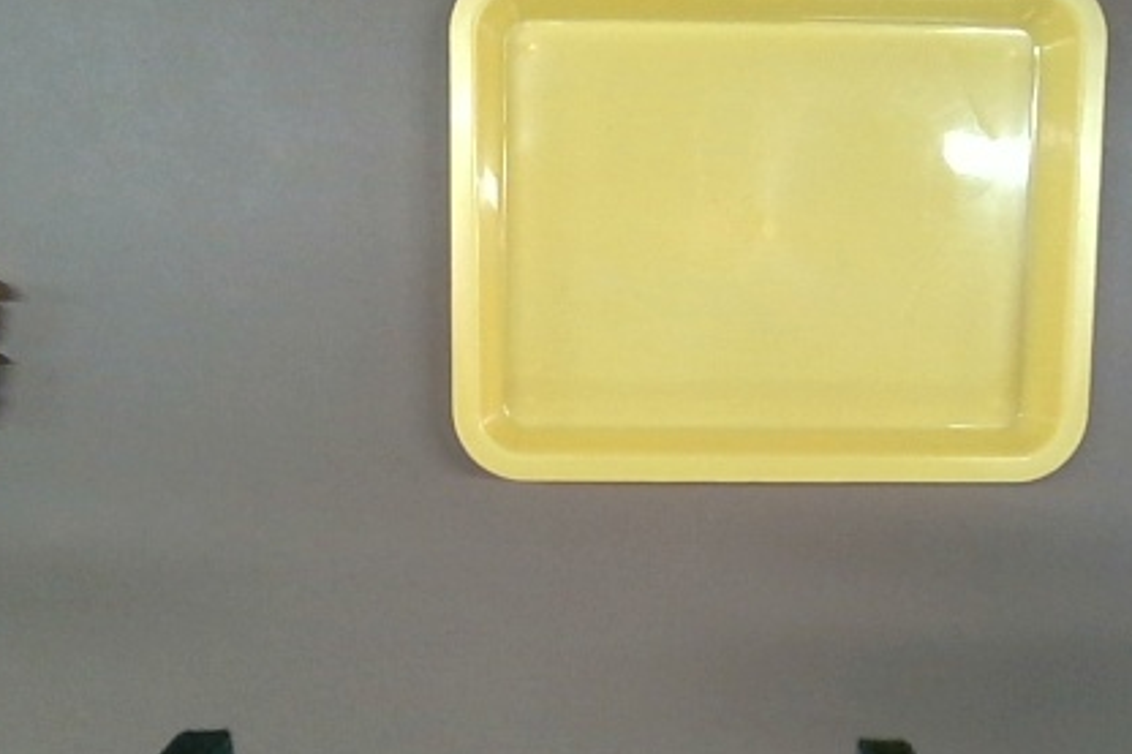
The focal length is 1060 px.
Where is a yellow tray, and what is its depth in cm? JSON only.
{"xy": [771, 208], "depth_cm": 56.8}
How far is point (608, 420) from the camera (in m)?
0.579
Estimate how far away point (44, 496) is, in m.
0.582
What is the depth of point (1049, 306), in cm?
56.7
